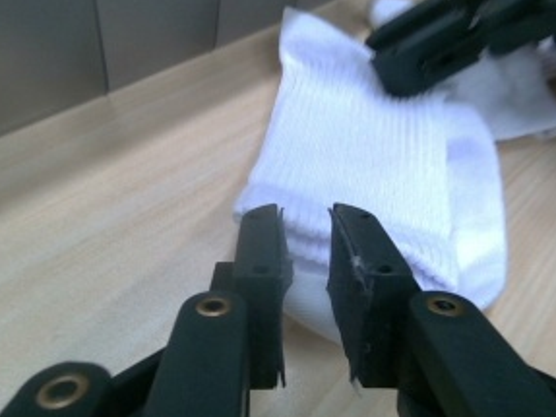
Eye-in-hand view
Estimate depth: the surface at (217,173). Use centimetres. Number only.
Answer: 16.0
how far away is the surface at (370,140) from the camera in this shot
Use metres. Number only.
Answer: 0.180
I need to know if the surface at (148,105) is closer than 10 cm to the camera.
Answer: no
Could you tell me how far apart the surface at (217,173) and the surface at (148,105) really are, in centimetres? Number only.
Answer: 4.6
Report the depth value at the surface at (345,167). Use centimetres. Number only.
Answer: 16.8
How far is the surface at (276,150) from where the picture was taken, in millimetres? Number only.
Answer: 167
